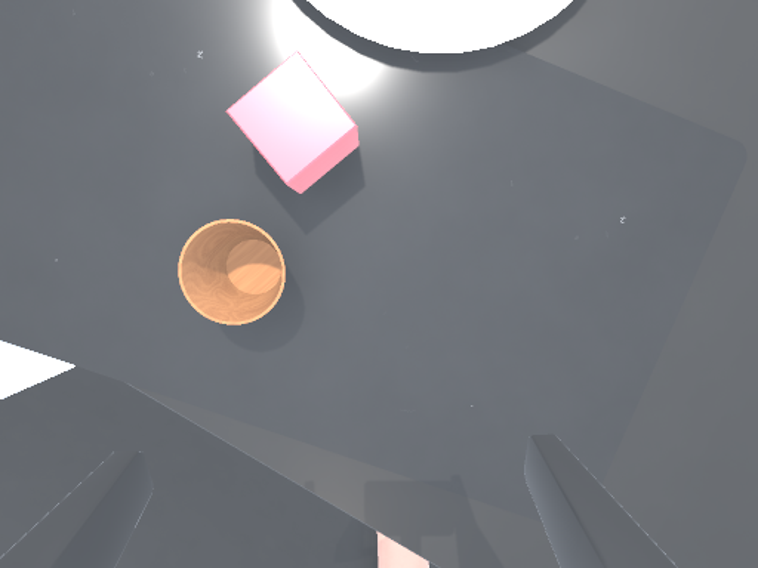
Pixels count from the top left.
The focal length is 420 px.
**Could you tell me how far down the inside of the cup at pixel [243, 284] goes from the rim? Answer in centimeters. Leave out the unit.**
5.0

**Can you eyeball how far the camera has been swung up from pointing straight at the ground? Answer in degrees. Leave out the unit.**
6

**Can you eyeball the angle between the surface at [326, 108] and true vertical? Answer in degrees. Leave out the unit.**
90

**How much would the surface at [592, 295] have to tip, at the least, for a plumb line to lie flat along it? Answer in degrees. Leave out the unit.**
90

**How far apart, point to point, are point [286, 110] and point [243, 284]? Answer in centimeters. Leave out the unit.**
12.7

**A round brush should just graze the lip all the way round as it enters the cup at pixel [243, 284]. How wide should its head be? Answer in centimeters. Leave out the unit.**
6.1

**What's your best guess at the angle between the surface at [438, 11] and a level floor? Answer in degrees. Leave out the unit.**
7

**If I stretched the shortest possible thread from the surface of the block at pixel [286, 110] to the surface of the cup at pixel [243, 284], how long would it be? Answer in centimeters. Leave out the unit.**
3.0

